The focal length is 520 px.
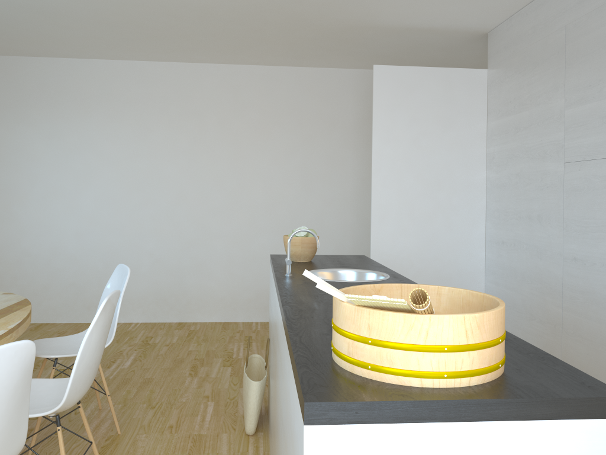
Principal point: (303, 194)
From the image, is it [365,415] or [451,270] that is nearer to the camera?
[365,415]

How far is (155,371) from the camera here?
391 cm

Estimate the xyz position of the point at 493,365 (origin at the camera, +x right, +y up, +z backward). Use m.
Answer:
(0.38, -0.34, -1.04)

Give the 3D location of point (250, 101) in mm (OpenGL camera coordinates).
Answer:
(-552, 983, -5519)

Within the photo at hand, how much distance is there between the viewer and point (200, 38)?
182 inches

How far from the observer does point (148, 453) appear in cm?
266

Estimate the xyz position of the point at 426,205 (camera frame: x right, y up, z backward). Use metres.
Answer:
(1.01, -0.09, -4.29)

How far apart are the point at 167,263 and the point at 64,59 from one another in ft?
7.67

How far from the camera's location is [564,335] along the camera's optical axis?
3.21m

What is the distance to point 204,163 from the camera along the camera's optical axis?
5.47 meters

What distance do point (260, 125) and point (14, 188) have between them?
2.57 meters

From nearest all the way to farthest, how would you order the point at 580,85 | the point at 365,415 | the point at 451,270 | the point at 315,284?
the point at 365,415, the point at 315,284, the point at 580,85, the point at 451,270

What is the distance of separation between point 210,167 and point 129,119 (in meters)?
0.97

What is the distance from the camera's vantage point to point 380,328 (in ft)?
3.36

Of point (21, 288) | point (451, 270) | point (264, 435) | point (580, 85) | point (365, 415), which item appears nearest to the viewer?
point (365, 415)

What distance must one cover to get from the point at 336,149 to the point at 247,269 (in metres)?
1.59

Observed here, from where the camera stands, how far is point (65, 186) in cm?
535

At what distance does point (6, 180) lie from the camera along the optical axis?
5.30 m

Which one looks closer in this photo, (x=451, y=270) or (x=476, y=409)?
(x=476, y=409)

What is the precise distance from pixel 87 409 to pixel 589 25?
3742 mm

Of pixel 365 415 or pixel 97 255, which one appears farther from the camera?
pixel 97 255

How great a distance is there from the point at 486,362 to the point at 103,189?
196 inches

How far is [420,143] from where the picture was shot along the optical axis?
14.1 ft
